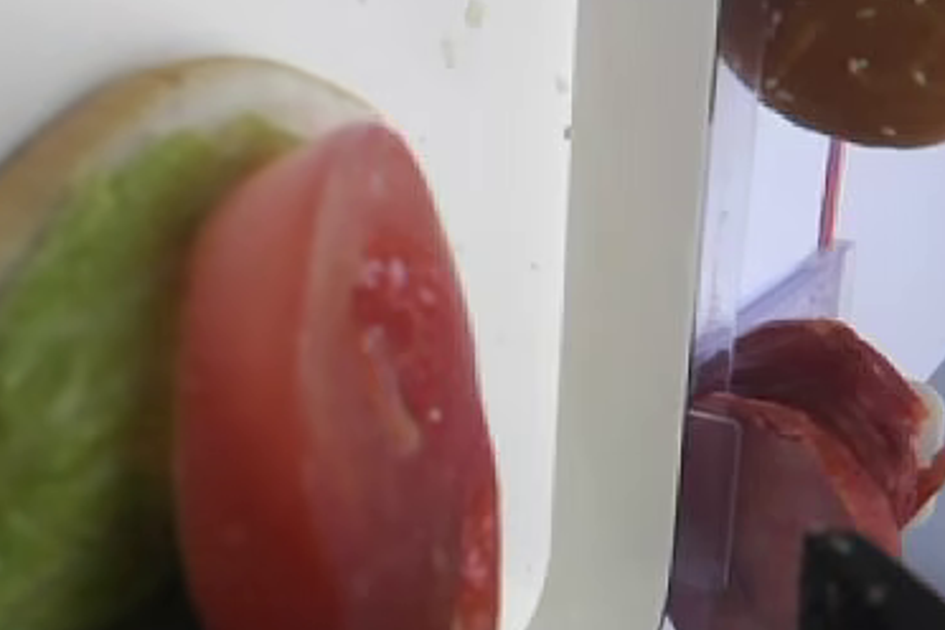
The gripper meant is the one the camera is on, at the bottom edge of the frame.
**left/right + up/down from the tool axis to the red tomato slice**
Left 2 centimetres; up 2 centimetres.

